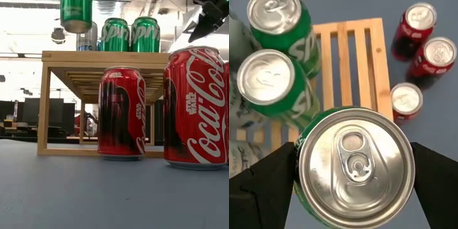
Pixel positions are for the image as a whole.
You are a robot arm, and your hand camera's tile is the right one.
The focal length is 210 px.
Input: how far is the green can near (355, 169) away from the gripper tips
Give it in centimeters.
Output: 1.9 cm
